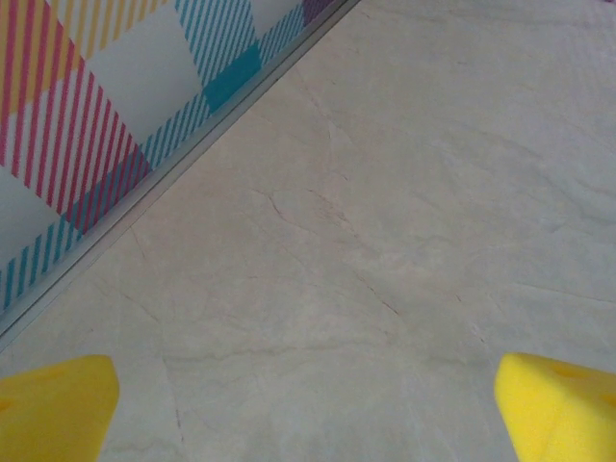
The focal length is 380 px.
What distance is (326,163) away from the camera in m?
0.30

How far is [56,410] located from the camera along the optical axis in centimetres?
7.2

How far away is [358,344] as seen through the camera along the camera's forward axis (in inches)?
8.94

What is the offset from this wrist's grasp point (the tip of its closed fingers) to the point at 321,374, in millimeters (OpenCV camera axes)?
(11, 48, 127)

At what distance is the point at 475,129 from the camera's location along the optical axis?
30.2 cm

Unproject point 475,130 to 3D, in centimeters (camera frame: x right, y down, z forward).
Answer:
(13.9, -8.2, 30.1)

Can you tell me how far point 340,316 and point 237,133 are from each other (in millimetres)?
176

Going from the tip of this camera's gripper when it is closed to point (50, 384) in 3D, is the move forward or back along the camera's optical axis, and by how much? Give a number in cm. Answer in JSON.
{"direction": "back", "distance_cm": 2.0}

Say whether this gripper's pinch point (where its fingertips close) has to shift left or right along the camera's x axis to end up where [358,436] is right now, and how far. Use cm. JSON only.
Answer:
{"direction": "right", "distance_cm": 2.9}

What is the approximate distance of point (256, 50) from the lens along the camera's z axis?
405mm

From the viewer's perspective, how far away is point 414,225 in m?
0.26

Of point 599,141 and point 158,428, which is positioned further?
point 599,141

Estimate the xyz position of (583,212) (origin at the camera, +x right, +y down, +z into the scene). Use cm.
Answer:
(19.5, -1.4, 25.9)

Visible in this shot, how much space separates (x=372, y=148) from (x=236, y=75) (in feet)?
0.61

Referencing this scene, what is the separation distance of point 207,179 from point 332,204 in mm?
100

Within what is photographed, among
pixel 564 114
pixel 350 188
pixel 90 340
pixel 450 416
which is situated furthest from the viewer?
pixel 564 114

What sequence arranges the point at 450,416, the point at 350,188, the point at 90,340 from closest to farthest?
the point at 450,416 → the point at 90,340 → the point at 350,188

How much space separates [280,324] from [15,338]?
17.5 cm

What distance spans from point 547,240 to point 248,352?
0.21 meters

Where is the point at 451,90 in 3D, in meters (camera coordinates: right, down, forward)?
(0.129, -0.122, 0.325)

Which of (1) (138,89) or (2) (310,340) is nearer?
(2) (310,340)

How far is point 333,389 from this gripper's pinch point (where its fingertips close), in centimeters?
13.5

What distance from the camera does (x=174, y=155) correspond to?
35.4 cm

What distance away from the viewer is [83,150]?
28.9cm

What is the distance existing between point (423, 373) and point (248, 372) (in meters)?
0.10

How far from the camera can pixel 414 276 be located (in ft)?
0.80

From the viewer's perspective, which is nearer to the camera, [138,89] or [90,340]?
[90,340]
